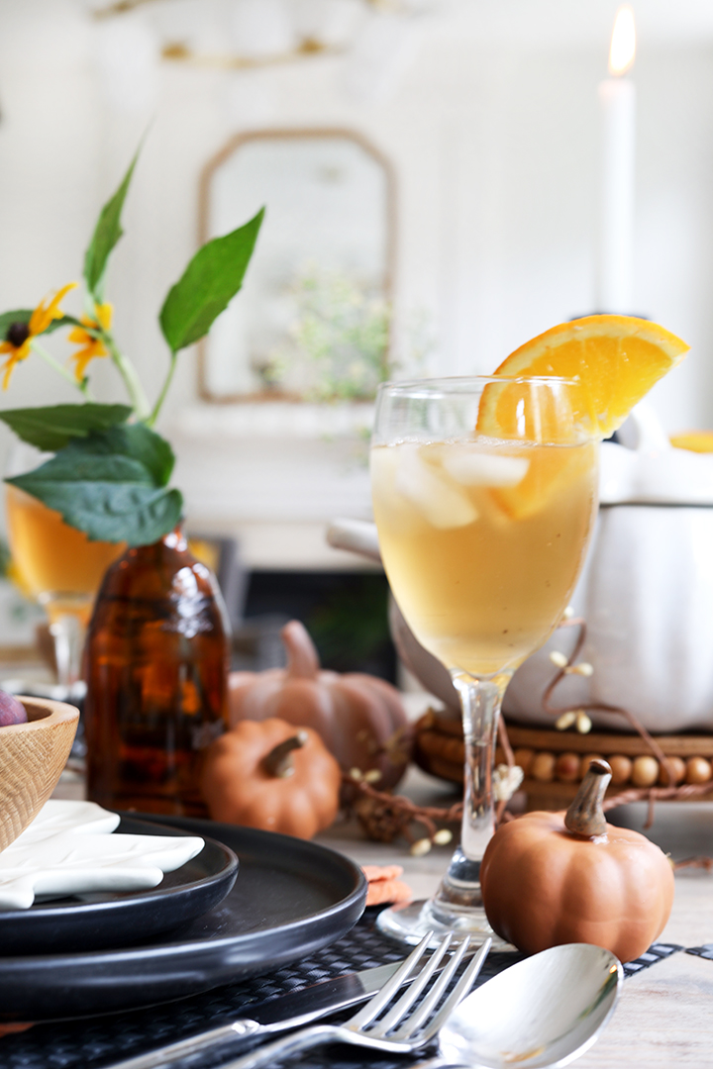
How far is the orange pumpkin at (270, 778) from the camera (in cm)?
85.6
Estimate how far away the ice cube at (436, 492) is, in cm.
75.5
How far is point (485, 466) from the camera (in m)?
0.748
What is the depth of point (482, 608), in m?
0.756
